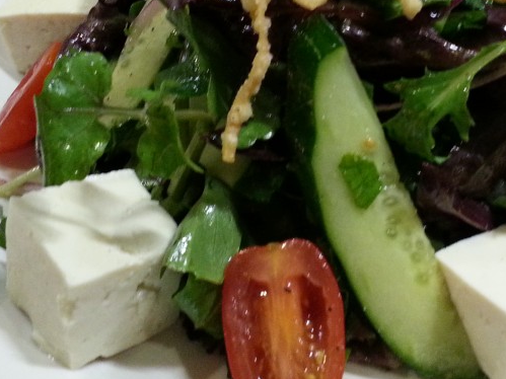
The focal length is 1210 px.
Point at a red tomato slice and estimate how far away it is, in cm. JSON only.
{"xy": [284, 332], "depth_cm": 26.1}
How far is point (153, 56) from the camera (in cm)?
31.8
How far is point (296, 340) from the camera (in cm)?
26.1
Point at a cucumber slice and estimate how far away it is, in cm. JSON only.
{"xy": [380, 225], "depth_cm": 27.5}
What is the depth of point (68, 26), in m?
0.34
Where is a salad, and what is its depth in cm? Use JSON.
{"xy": [342, 93], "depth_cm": 28.0}
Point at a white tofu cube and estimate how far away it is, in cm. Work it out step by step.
Pixel: (90, 266)
Edge pixels: (80, 180), (101, 355)
Size in the image = sqrt((101 - 80)^2 + (355 - 180)^2) = 176 px
True size: about 3.8 cm
Depth = focal length * true size / size in the image = 1210 * 3.8 / 176 = 26.1 cm
